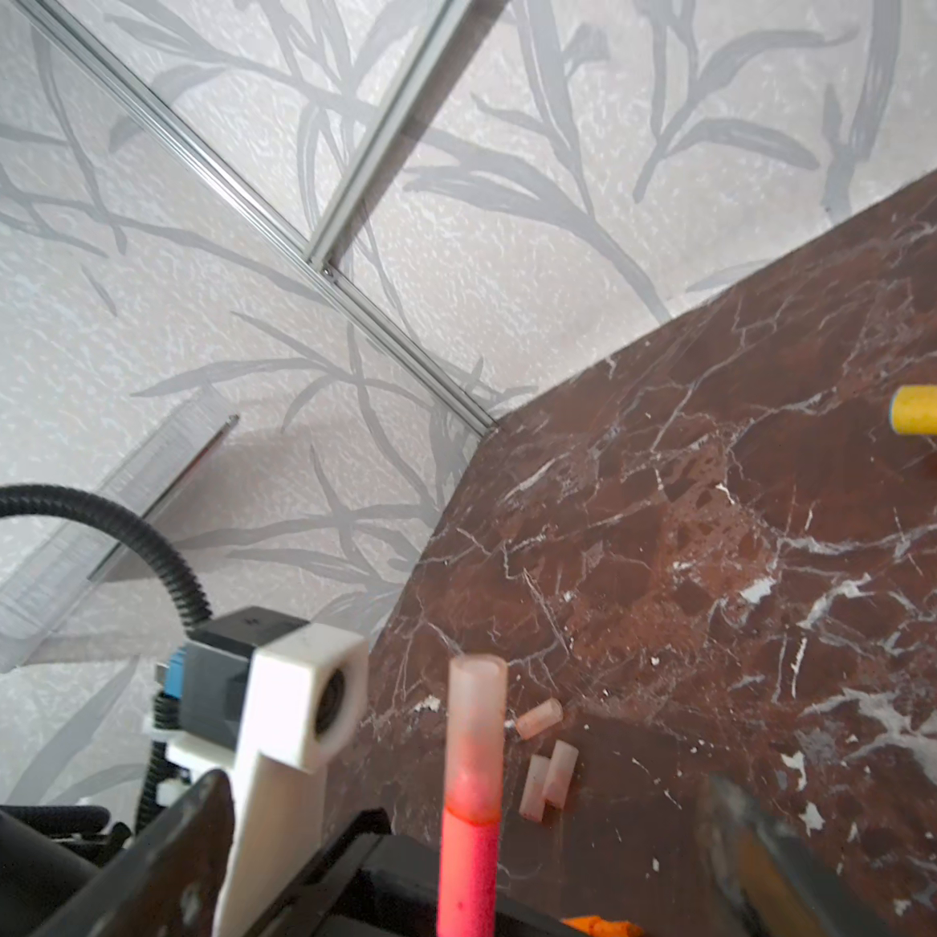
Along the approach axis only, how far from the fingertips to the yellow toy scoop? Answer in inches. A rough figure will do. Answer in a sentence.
Ignoring sideways offset, the yellow toy scoop is ahead of the fingertips along the gripper's pointing direction by 8 inches.
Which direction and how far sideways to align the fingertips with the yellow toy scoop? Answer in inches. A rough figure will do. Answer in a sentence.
With respect to the gripper tips, the lateral displacement of the yellow toy scoop is 10 inches right.
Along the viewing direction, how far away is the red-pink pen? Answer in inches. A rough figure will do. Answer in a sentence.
Relative to the camera, the red-pink pen sits at a depth of 5 inches.
